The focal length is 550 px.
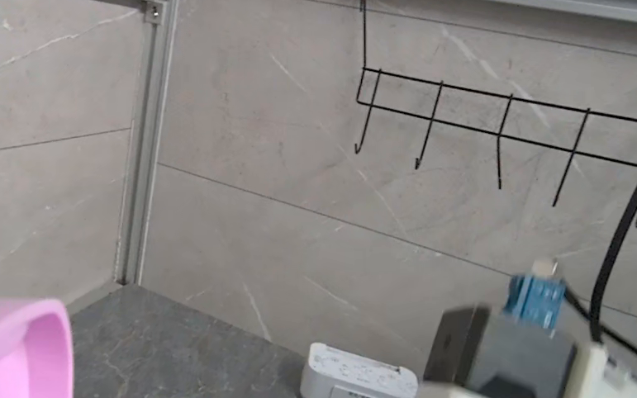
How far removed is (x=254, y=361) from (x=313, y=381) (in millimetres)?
96

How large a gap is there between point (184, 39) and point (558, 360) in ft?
2.50

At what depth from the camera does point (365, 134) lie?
79.1cm

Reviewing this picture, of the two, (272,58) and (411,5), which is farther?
(272,58)

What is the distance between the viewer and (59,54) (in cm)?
64.0

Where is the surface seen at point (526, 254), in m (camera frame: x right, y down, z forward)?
(0.248, 0.071, 0.764)

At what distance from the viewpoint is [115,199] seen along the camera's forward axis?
32.79 inches

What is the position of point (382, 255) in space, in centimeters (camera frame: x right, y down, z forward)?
(8.2, 7.7, 81.0)

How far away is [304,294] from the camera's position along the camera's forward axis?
33.39 inches

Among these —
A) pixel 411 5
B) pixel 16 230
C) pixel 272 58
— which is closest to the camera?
pixel 16 230

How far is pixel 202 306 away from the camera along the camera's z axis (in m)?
0.90

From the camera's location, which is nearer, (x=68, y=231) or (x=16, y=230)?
(x=16, y=230)

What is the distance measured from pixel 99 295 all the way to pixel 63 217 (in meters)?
0.16

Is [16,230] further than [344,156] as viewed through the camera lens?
No

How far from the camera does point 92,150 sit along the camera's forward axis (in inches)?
29.52

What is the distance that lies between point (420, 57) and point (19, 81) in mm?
485

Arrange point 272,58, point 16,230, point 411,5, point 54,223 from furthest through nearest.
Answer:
point 272,58
point 411,5
point 54,223
point 16,230

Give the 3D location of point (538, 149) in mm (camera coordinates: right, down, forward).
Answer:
(248, -48, 744)

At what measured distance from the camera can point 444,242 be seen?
2.579 ft

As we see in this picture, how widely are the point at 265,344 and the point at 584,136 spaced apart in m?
0.45

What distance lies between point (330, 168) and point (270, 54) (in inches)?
6.66

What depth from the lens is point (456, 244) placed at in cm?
78.3

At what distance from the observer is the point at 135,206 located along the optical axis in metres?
0.87
